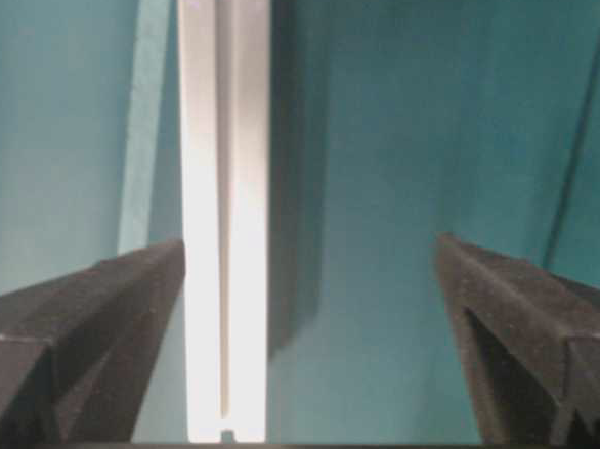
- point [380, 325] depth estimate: 30.8 centimetres
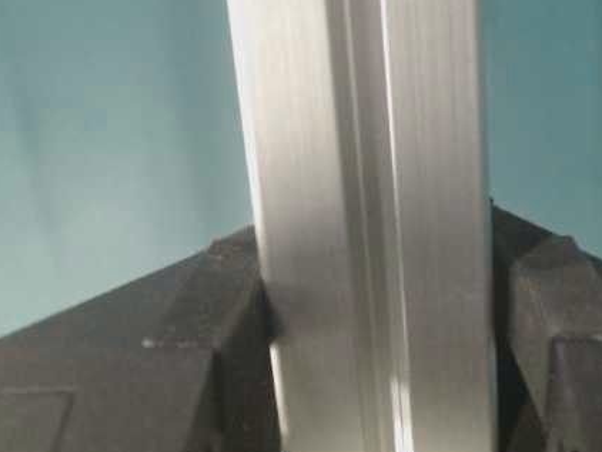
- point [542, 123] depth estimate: 39.0 centimetres
